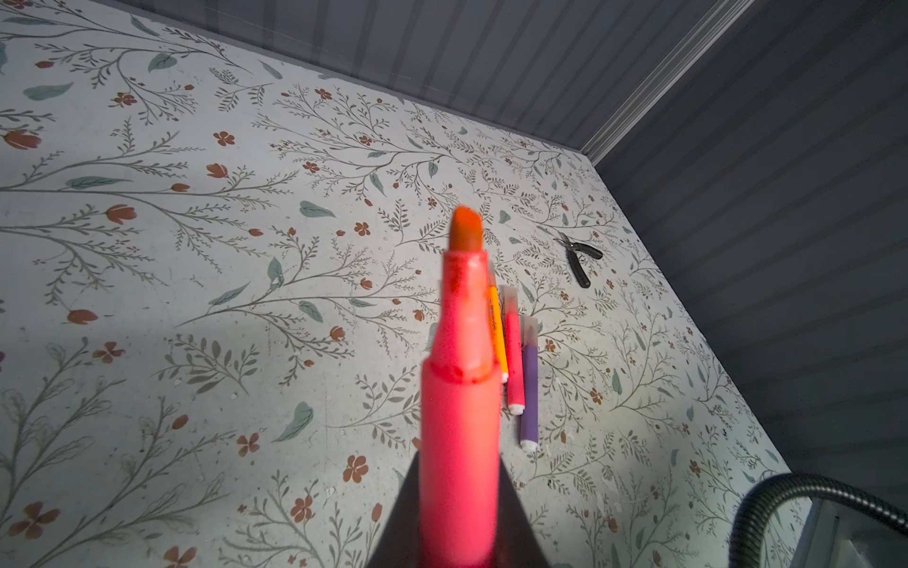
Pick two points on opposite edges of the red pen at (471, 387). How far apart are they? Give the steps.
True span ≈ 1.4 cm
Edge pixels: (421, 386), (501, 388)
Span in the image = sqrt((501 - 421)^2 + (388 - 386)^2) = 80 px
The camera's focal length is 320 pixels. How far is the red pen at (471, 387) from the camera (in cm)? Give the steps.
Distance from the camera = focal length * true span / span in the image = 320 * 1.4 / 80 = 5.6 cm
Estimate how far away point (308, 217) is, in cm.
29.7
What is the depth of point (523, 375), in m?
0.323
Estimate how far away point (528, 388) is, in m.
0.311
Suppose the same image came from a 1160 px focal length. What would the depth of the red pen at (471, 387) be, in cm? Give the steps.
Distance from the camera = focal length * true span / span in the image = 1160 * 1.4 / 80 = 20.3 cm
